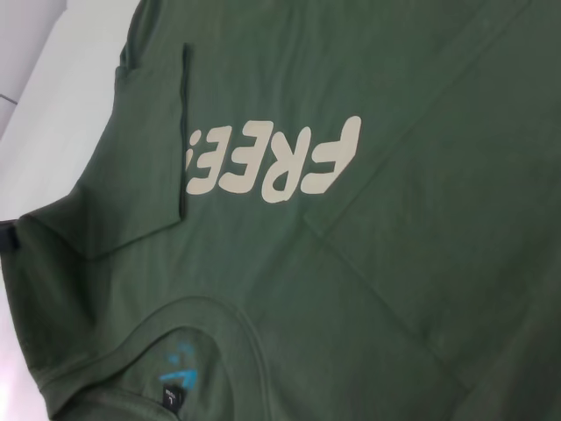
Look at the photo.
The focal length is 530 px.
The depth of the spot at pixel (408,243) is 25.2 centimetres.
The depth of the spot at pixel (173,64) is 48.7 centimetres.
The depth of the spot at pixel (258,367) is 28.7 centimetres.
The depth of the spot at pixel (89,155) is 55.3 centimetres.
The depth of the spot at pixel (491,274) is 22.0 centimetres.
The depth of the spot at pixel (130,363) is 36.9 centimetres.
